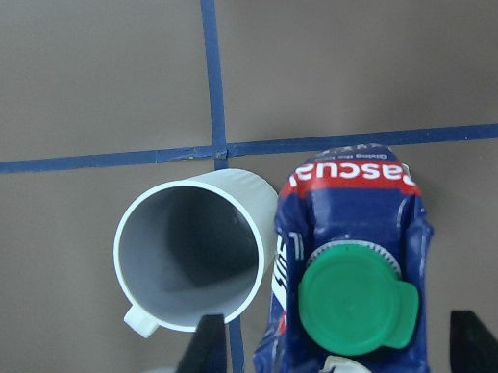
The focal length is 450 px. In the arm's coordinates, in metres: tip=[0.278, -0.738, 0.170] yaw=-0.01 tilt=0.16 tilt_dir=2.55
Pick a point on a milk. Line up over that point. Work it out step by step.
Milk: at (353, 273)
Spot straight below the gripper: (335, 329)
Error right in the picture ≈ 0.007 m
Error up in the picture ≈ 0.026 m
Picture right, in the arm's axes = (cos(yaw), sin(yaw)) = (cos(-0.01), sin(-0.01)) = (1.000, -0.010)
Picture up, in the arm's axes = (-sin(yaw), cos(yaw)) = (0.010, 1.000)
Move = error right × picture right + error up × picture up = 0.007 × (1.000, -0.010) + 0.026 × (0.010, 1.000) = (0.007, 0.026) m
New position = tip + move = (0.278, -0.738) + (0.007, 0.026) = (0.285, -0.712) m
Length of the move = √(0.007² + 0.026²) = 0.027 m
Lined up before moving (within 0.02 m)? 0.027 ≥ 0.02, so no
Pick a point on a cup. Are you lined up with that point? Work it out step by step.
Cup: at (189, 261)
Spot straight below the gripper: (335, 329)
Error right in the picture ≈ -0.112 m
Error up in the picture ≈ -0.009 m (measured parallel to the ground, though from here the point appears above the landing spot)
Picture right, in the arm's axes = (cos(yaw), sin(yaw)) = (cos(-0.01), sin(-0.01)) = (1.000, -0.010)
Picture up, in the arm's axes = (-sin(yaw), cos(yaw)) = (0.010, 1.000)
Move = error right × picture right + error up × picture up = -0.112 × (1.000, -0.010) + (-0.009) × (0.010, 1.000) = (-0.112, -0.008) m
New position = tip + move = (0.278, -0.738) + (-0.112, -0.008) = (0.166, -0.746) m
Length of the move = √((-0.112)² + (-0.008)²) = 0.112 m
Lined up (within 0.02 m)? 0.112 ≥ 0.02, so no
